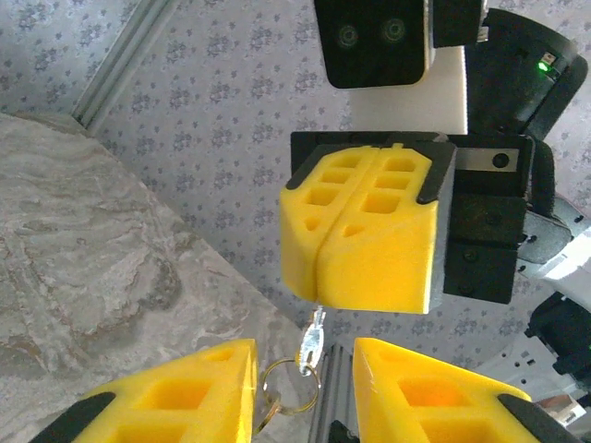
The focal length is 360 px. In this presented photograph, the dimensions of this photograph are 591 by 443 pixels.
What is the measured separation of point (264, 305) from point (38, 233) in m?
0.40

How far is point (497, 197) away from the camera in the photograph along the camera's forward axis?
0.466 ft

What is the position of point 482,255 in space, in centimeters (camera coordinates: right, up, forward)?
(7.4, -1.3, 14.6)

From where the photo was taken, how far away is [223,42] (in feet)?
2.27

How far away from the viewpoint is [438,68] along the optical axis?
0.14 m

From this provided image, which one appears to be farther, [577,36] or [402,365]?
[577,36]

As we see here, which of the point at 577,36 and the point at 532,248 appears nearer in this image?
the point at 532,248

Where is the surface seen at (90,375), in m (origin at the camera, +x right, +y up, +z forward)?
(-0.223, -0.163, 0.381)

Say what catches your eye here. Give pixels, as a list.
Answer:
- small silver key (317, 334)

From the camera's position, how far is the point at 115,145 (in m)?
0.78

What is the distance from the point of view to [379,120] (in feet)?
0.53

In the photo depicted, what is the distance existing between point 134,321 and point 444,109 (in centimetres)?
45.9

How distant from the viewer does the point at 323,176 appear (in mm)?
125

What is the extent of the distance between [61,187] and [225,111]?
0.33m

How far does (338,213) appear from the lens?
10.4 centimetres

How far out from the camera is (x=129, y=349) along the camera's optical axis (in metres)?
0.44

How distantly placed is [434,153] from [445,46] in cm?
4.5

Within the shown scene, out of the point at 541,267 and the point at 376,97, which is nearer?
the point at 376,97
